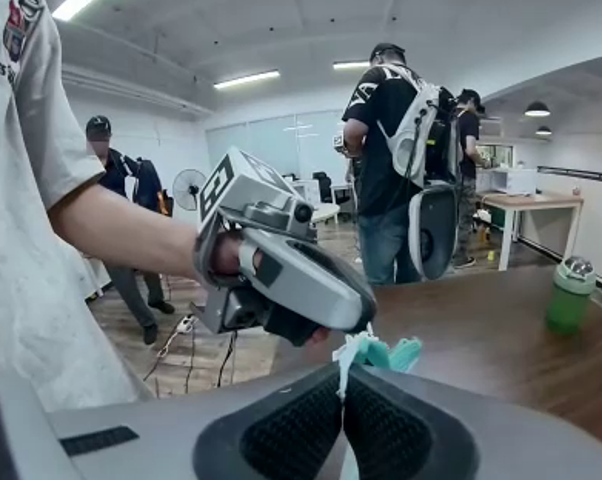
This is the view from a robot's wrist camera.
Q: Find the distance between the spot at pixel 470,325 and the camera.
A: 0.40 meters.
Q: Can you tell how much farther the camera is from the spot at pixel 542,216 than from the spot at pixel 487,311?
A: 1.46 meters more distance.
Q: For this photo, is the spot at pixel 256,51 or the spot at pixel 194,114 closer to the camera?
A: The spot at pixel 256,51, it seems.
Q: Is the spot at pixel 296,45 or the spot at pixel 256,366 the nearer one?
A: The spot at pixel 256,366, by the look of it.
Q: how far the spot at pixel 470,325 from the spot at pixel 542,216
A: Straight line: 2.94 meters.
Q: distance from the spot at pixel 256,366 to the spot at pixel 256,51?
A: About 5.58 meters, straight-line.
